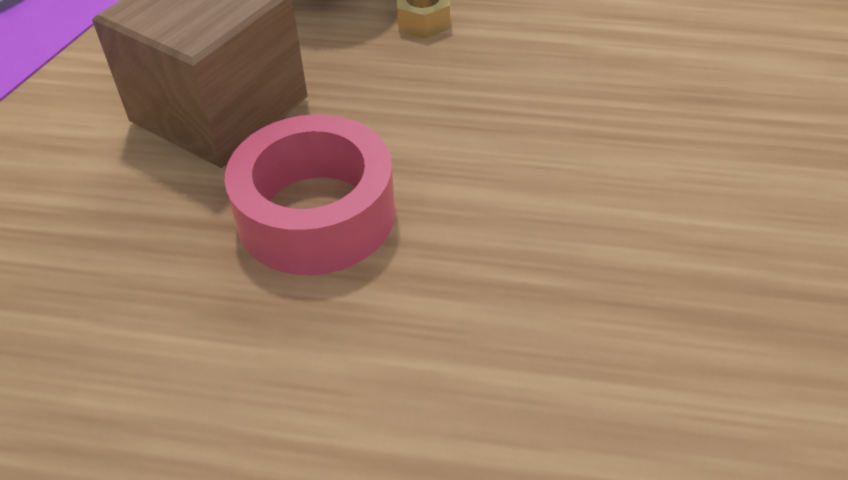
The scene depth at pixel column 674, row 375 is 0.217m.
Between the nut at pixel column 423, row 17 and the cube at pixel column 204, row 68, the greater distance from the camera belongs to the nut.
Measured from the camera, pixel column 210, row 57 is 0.245m away.
Measured from the camera, pixel column 213, row 137 is 0.261m away.
